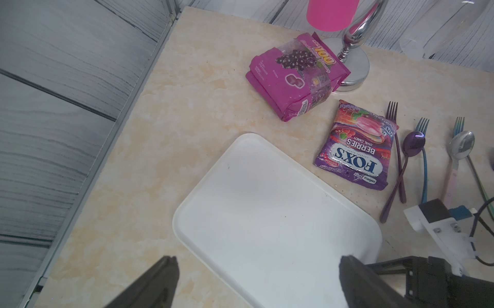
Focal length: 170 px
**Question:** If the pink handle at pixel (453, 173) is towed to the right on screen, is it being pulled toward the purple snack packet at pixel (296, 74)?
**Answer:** no

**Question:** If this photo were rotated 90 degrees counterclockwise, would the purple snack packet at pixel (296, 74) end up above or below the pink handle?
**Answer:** below

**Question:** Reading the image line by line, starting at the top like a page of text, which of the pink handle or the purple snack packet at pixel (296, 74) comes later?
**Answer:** the pink handle

